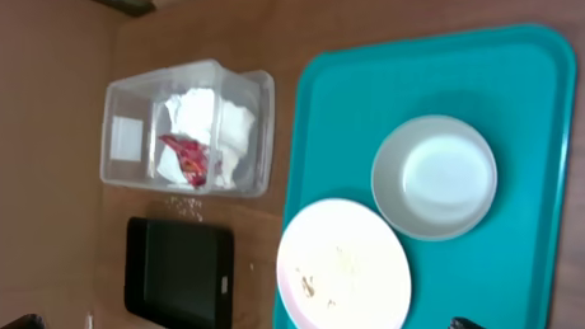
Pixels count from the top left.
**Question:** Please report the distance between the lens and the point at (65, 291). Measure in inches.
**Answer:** 34.7in

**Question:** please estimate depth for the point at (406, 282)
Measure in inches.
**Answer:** 18.0in

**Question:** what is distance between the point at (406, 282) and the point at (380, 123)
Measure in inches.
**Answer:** 7.3in

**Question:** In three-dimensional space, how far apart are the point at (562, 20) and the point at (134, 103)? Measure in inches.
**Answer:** 25.9in

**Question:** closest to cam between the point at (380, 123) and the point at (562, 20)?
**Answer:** The point at (562, 20)

